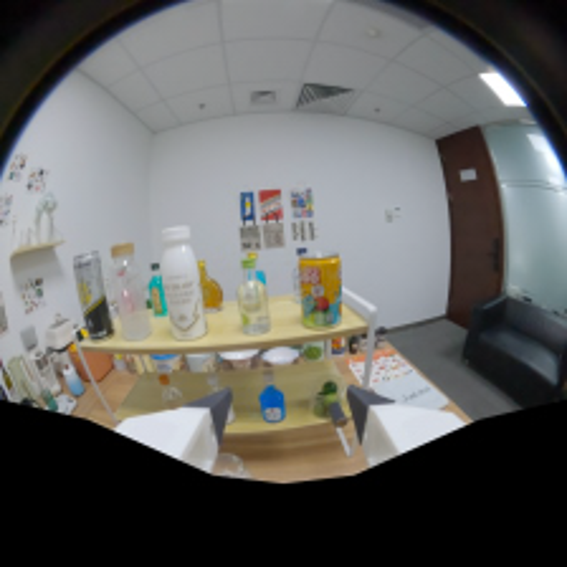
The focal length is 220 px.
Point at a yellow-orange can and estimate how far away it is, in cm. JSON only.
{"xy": [320, 272], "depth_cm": 26.1}
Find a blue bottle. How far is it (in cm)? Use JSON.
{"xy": [272, 401], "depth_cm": 30.8}
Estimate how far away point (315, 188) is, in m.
2.001
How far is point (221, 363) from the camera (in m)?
0.717
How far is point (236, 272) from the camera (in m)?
2.068
